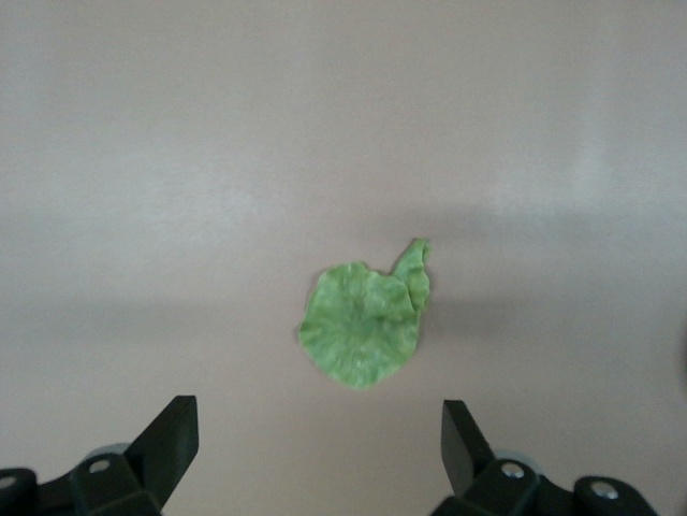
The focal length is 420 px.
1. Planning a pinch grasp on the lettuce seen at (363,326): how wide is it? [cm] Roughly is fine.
13
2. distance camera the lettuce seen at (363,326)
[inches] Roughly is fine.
16
